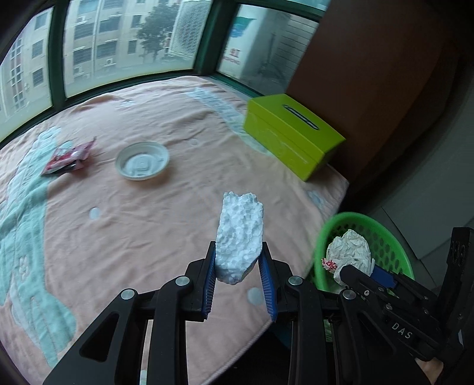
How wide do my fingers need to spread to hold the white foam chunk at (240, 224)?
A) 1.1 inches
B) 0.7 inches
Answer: A
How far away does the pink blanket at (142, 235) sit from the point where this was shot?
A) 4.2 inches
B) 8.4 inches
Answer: B
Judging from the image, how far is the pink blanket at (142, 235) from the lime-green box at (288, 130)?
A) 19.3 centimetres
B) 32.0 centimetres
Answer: B
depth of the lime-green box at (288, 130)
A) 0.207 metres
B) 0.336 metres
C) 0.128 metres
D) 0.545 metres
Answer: B
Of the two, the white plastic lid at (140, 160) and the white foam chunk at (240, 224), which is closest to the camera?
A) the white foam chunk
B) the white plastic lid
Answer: A
